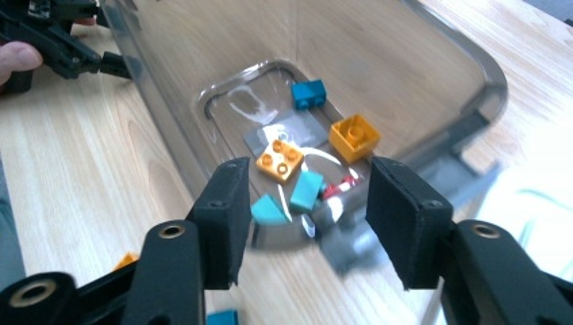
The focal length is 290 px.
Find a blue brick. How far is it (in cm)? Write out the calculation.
Position in the image: (308, 183)
Edges: (299, 210), (314, 172)
Size in the image = sqrt((314 - 299)^2 + (210 - 172)^2) = 41 px
Real size: about 3.4 cm
Distance = focal length * real size / size in the image = 290 * 3.4 / 41 = 24.0 cm
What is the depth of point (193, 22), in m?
0.268
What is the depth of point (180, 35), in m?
0.269
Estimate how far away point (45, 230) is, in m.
0.256
